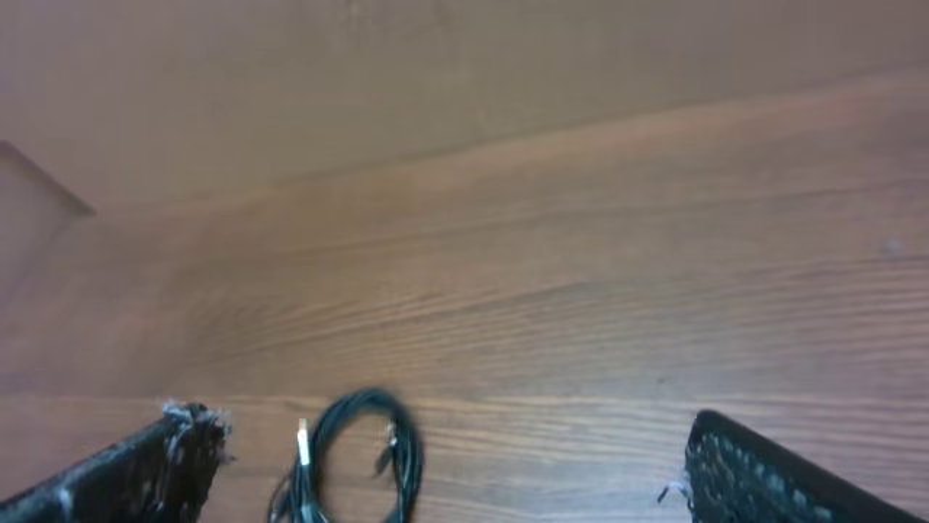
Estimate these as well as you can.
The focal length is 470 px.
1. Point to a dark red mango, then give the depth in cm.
not visible
